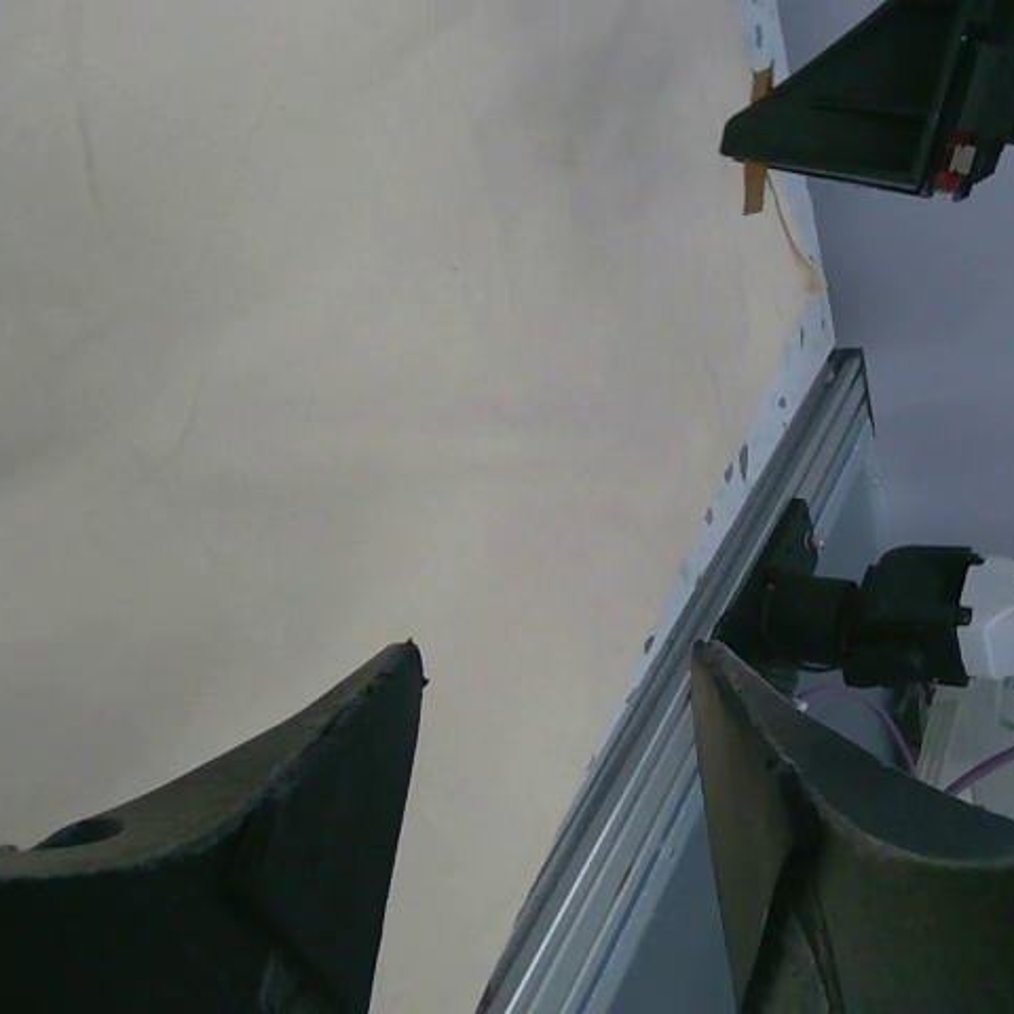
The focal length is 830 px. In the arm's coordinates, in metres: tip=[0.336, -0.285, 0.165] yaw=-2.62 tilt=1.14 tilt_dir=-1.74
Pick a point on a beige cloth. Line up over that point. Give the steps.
Beige cloth: pixel (347, 328)
Where the gripper would land: (144, 577)
Offset right in the image ≈ 0.071 m
Offset up in the image ≈ 0.080 m
Image right, in the arm's axes = (cos(yaw), sin(yaw)) = (cos(-2.62), sin(-2.62)) = (-0.867, -0.498)
Image up, in the arm's axes = (-sin(yaw), cos(yaw)) = (0.498, -0.867)
Move = offset right × image right + offset up × image up = 0.071 × (-0.867, -0.498) + 0.080 × (0.498, -0.867) = (-0.022, -0.105) m
Target = tip + move = (0.336, -0.285) + (-0.022, -0.105) = (0.314, -0.390) m
Length of the move = √((-0.022)² + (-0.105)²) = 0.107 m
Lined up to begin with (within 0.02 m)? 0.107 ≥ 0.02, so no
